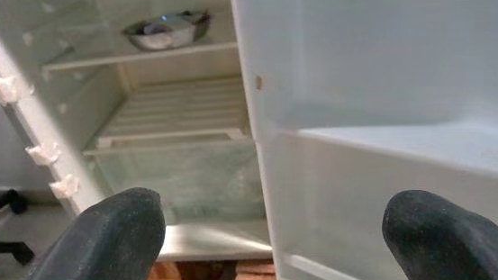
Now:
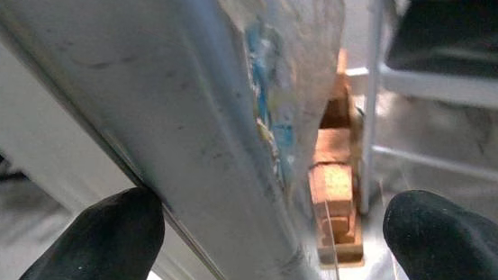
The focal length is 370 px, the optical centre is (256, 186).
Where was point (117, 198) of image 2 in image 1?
on the gripper
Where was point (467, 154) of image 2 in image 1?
out of view
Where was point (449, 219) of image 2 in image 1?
on the gripper
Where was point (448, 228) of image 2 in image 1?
on the gripper
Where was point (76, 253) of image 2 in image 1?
on the gripper
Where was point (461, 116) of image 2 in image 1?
hidden
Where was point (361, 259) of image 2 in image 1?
out of view
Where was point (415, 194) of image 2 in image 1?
on the gripper
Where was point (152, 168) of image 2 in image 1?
out of view
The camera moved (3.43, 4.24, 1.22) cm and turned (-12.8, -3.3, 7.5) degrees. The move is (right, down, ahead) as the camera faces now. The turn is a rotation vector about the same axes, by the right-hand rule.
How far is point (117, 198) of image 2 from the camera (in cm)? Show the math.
Match in image 1: it moves with the camera, so can't triangulate
Depth by eye ≈ 8.2 cm
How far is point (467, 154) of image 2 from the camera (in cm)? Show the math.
Match in image 1: out of view, so can't triangulate
Depth by eye ≈ 87.6 cm
